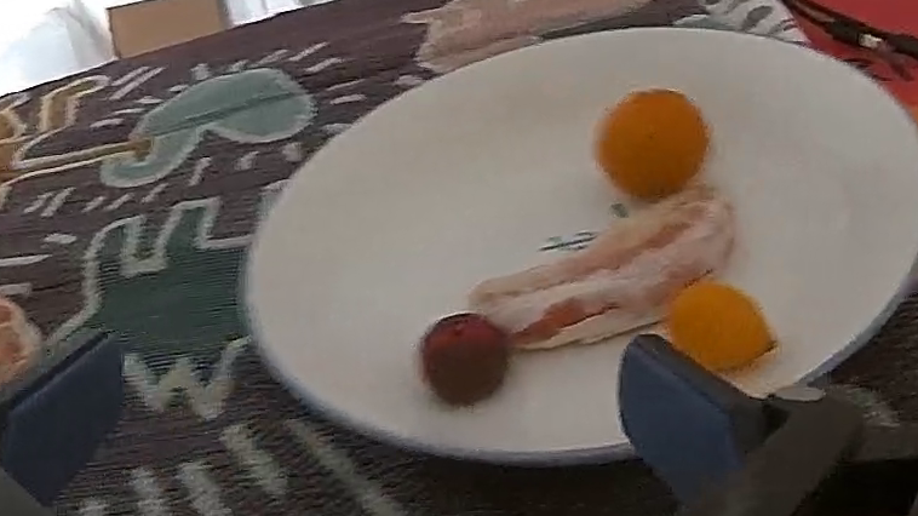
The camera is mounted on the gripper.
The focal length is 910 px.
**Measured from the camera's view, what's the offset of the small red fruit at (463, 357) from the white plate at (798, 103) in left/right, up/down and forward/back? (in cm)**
12 cm left / 7 cm down / 4 cm back.

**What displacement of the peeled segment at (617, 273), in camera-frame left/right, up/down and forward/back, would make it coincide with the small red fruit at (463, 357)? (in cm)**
4 cm left / 2 cm down / 1 cm back.

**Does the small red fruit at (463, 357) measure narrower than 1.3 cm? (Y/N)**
N.

